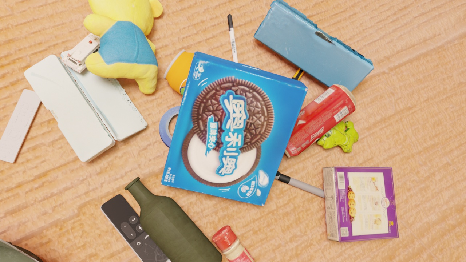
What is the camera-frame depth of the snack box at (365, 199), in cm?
67.1
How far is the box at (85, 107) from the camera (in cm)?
60.2
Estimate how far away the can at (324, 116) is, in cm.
65.7
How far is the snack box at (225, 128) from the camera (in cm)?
58.6
